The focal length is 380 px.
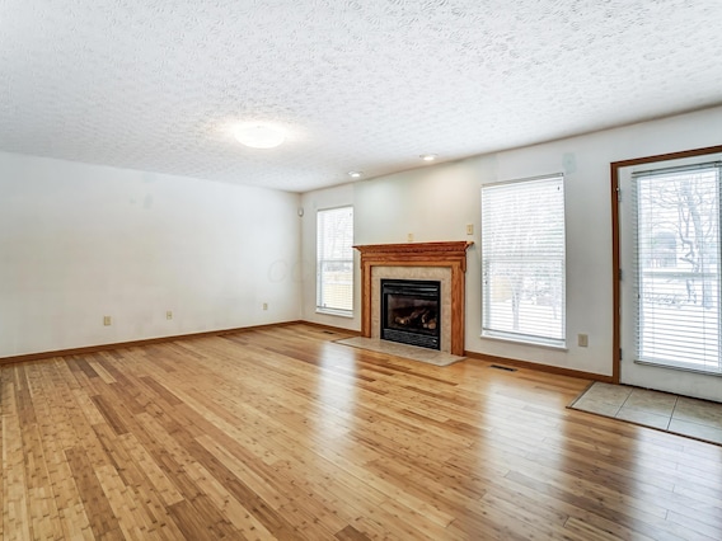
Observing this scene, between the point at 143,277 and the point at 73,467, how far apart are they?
11.9ft

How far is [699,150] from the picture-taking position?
3.27 meters

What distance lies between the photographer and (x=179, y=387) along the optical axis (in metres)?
3.43

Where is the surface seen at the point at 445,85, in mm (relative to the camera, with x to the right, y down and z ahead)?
(615, -1353, 2781)

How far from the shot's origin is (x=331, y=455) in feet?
7.44

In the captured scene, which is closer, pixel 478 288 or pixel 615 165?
pixel 615 165

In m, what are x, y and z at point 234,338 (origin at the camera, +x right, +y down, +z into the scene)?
(-1.95, 1.04, 5.73)

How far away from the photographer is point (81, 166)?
15.5 ft

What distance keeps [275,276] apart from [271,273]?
3.6 inches

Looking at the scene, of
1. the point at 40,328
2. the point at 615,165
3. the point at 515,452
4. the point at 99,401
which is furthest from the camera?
the point at 40,328

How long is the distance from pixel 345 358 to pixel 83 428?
8.66 ft

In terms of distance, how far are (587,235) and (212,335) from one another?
205 inches

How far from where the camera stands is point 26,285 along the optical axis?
4360 millimetres

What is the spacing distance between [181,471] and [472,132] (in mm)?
3687

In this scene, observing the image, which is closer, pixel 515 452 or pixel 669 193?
pixel 515 452

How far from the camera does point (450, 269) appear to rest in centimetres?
488

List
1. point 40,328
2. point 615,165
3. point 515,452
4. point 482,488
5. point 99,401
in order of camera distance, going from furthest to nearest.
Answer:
point 40,328
point 615,165
point 99,401
point 515,452
point 482,488

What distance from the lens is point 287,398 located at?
10.5 feet

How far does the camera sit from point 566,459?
7.45 feet

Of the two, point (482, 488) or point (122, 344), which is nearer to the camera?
point (482, 488)

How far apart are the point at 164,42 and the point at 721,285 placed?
14.7 feet

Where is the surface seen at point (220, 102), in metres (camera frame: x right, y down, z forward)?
(-1.14, -1.36, 3.01)

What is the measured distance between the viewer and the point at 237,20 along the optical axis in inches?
78.7
